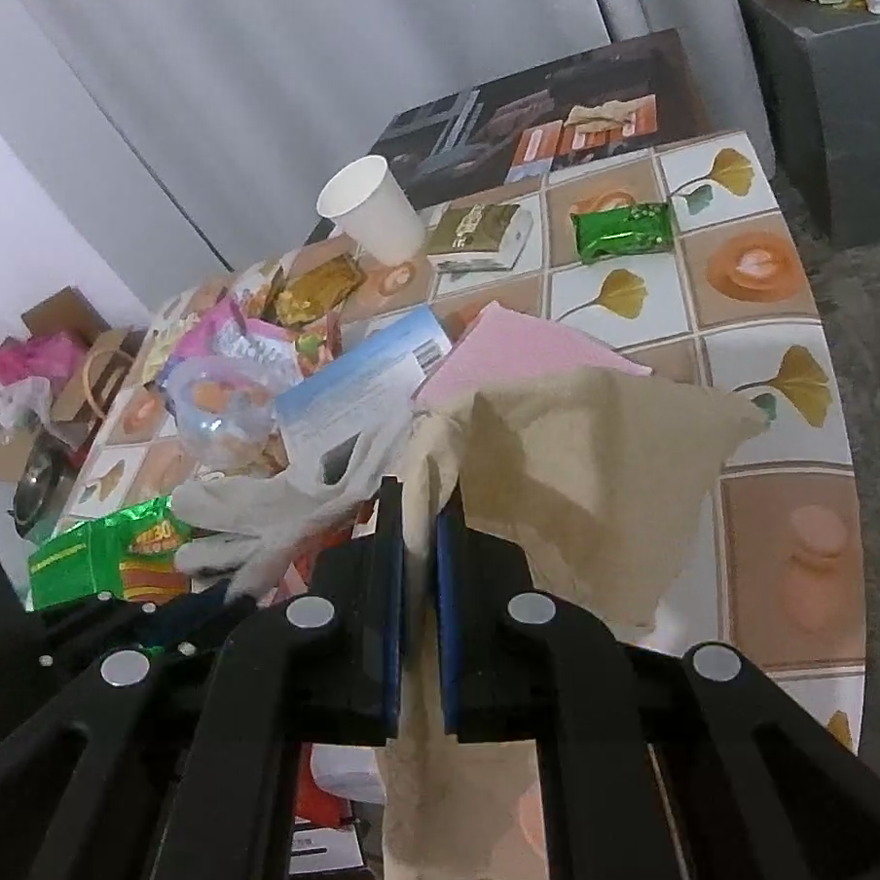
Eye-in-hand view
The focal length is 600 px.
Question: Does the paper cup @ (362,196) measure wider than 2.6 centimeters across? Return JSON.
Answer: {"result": true}

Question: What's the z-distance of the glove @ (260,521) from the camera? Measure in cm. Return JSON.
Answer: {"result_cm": 31.9}

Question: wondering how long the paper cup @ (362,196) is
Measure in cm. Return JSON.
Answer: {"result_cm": 9.9}

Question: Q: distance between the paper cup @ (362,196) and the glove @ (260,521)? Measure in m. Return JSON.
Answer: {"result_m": 0.288}

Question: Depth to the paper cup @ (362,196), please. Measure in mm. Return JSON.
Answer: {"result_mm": 493}

